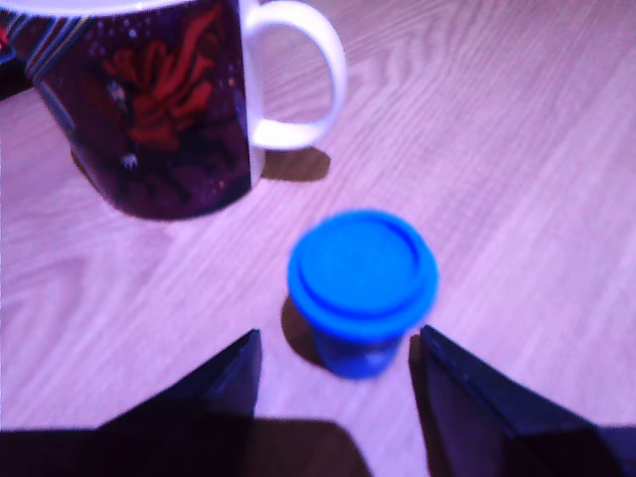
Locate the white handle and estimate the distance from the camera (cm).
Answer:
(298, 79), 24.3 cm

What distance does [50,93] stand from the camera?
133 millimetres

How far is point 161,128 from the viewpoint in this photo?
0.139 m

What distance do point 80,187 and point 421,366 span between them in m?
0.153

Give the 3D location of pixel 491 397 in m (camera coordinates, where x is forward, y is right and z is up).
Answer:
(0.086, 0.032, -0.030)

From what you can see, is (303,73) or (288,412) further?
(303,73)

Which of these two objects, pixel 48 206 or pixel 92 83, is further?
pixel 48 206

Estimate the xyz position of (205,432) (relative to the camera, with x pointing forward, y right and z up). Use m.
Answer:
(0.087, -0.022, -0.037)

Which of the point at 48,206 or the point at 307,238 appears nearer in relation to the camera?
the point at 307,238

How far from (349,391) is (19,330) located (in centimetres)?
10.5

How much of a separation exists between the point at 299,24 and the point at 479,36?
7.10 inches

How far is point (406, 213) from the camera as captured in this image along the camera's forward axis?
17.5 centimetres

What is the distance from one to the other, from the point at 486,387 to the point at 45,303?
13.8 centimetres

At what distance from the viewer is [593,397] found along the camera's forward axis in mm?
126

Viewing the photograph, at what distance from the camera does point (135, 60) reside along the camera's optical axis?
0.121 m

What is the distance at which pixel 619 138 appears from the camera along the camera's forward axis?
20.4cm

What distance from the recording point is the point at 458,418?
0.097 m

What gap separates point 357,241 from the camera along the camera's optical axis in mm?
113
